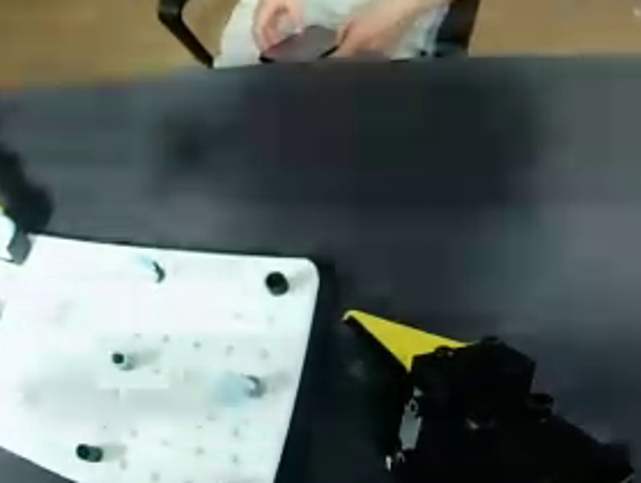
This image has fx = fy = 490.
| the board at pixel (136, 399) observed depth | 25.9 cm. |
| point (184, 261) z distance from camera | 30.3 cm. |
| 3D distance between point (260, 313) and point (184, 261) | 6.4 cm. |
